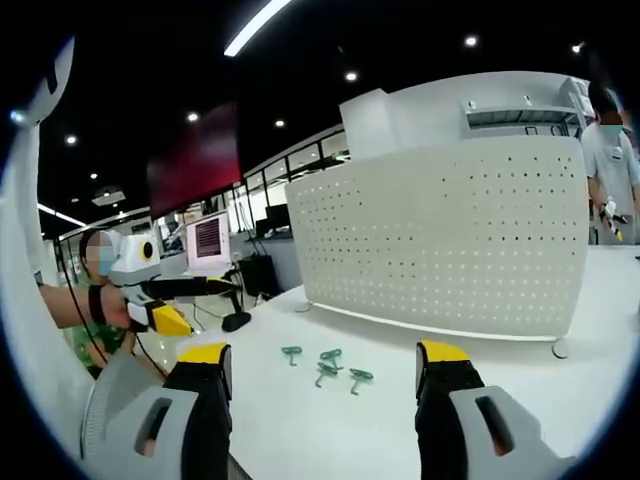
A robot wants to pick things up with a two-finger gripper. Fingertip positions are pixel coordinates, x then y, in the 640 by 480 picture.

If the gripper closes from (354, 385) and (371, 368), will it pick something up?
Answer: Yes

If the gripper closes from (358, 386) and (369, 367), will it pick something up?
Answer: Yes

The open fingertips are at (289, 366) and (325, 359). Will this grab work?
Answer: No

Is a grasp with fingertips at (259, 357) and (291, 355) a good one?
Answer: No

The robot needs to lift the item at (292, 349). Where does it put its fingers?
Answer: [[276, 354], [309, 349]]

